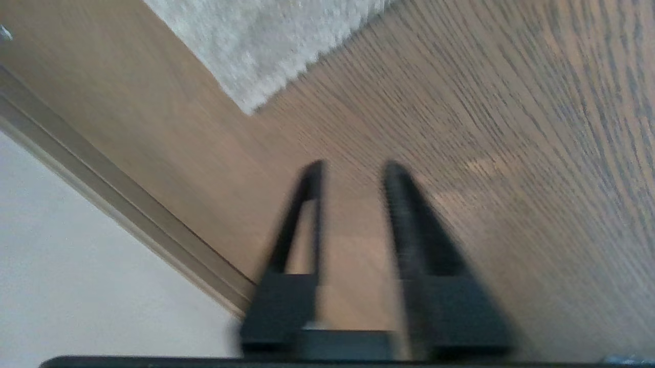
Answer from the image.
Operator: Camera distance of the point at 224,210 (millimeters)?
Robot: Around 516 millimeters
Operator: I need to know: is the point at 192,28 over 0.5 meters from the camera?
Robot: No
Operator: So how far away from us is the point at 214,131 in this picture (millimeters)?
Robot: Around 379 millimeters
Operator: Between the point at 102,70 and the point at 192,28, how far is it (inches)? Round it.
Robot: Around 8 inches
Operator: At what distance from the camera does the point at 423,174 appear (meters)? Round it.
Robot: Around 0.27 meters
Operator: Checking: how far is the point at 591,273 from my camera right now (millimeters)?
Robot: Around 258 millimeters
